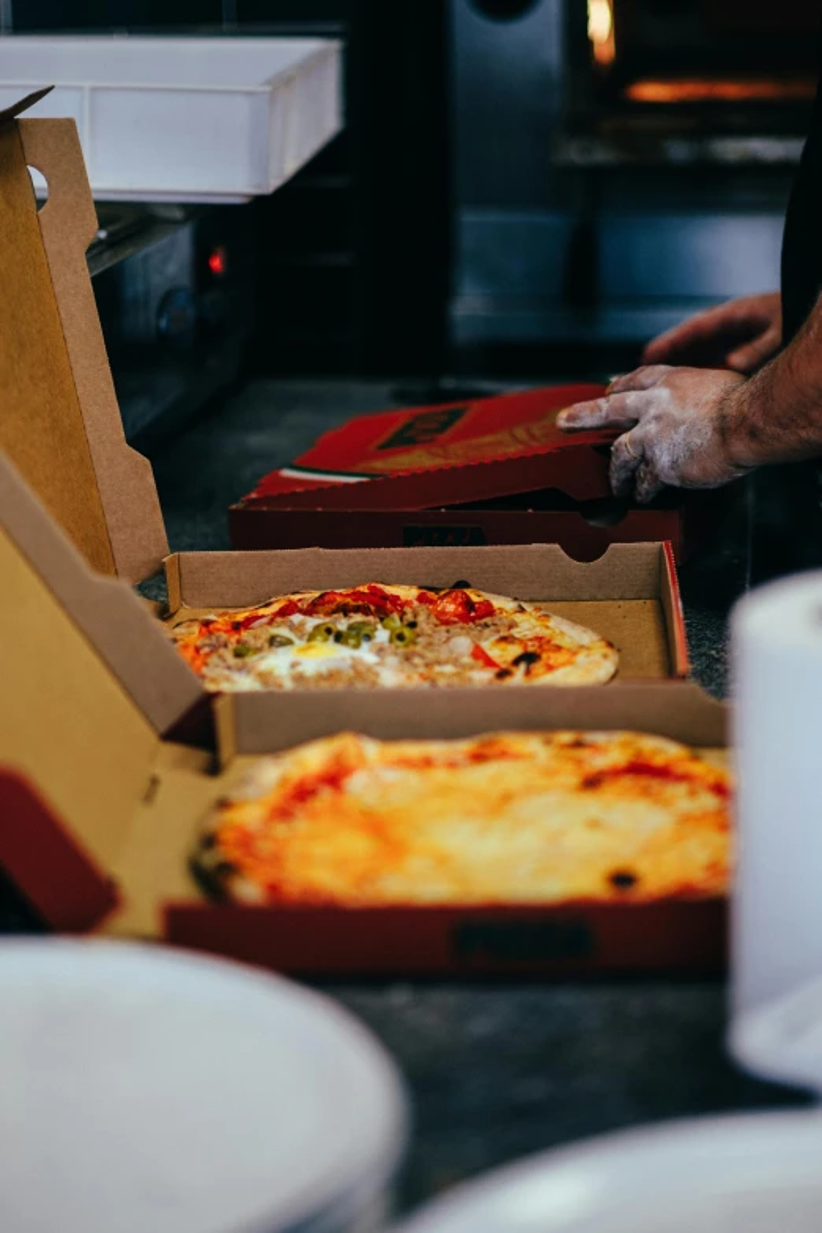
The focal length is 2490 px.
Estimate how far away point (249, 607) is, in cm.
178.5
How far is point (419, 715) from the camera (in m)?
1.418
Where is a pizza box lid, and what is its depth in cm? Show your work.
Location: (448, 457)
Opposite edges: (240, 504), (611, 435)
Size in pixels = sqrt((611 - 240)^2 + (504 - 435)^2) = 377 px
True size: about 28.4 cm
Distance from the camera = focal length * true size / size in pixels = 2490 * 28.4 / 377 = 187.6 cm
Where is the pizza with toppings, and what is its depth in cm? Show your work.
Location: (471, 822)
Opposite edges: (202, 832), (726, 813)
Size in pixels = sqrt((726 - 202)^2 + (832 - 813)^2) = 524 px
True size: about 27.6 cm
Distance from the camera = focal length * true size / size in pixels = 2490 * 27.6 / 524 = 131.2 cm
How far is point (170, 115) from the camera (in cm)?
204.2
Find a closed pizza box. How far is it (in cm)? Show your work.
Location: (465, 484)
Opposite edges: (229, 512), (715, 493)
Size in pixels = sqrt((715 - 229)^2 + (512 - 493)^2) = 486 px
True size: about 36.1 cm
Distance from the camera = focal length * true size / size in pixels = 2490 * 36.1 / 486 = 185.0 cm
